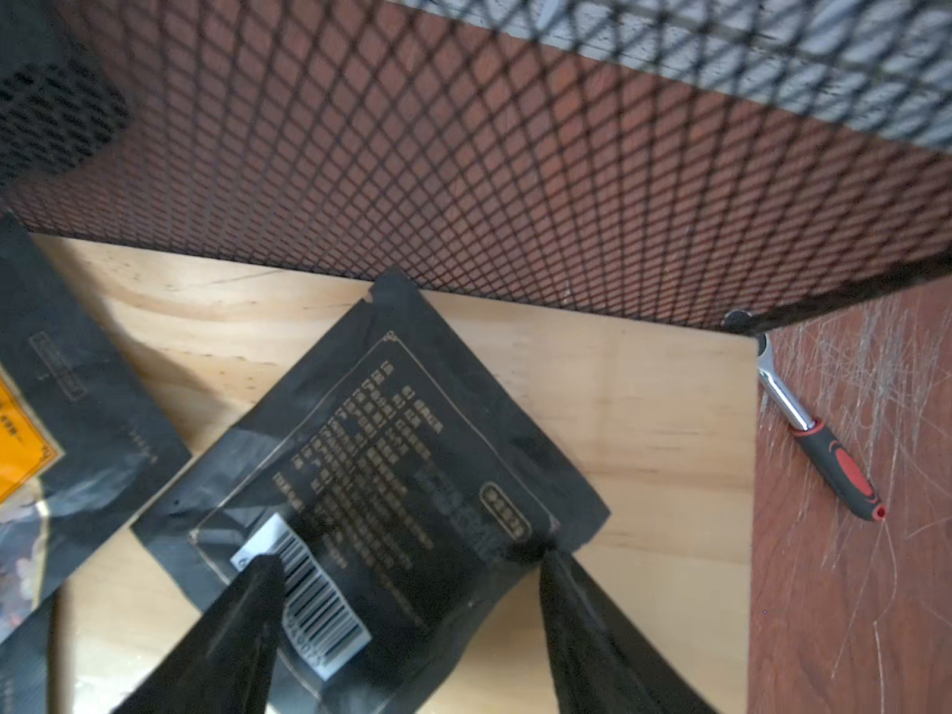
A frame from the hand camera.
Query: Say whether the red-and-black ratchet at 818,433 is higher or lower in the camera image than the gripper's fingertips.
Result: higher
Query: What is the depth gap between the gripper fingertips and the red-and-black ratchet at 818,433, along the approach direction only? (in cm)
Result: 14.9 cm
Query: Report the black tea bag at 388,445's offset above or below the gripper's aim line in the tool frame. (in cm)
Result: up 2.6 cm
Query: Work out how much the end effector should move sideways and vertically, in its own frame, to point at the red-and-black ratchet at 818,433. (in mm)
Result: right 258 mm; down 72 mm
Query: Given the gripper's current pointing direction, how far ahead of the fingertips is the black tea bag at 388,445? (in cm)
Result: 1.4 cm
